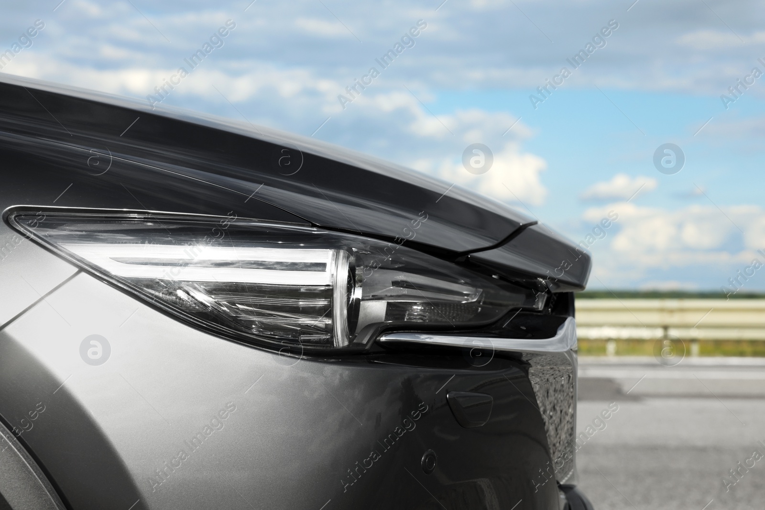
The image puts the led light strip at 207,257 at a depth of 92.0 centimeters.
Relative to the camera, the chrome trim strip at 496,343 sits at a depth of 101.6 centimeters.
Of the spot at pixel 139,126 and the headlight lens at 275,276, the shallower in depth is the headlight lens at 275,276.
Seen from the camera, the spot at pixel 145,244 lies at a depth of 91.8 centimeters.
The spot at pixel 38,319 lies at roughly 87.6 centimeters from the camera.
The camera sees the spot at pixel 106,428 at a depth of 87.0 centimeters.
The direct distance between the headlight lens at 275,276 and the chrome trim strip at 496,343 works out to 26.5 centimeters.
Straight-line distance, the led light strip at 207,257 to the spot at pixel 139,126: 23.4 centimeters.
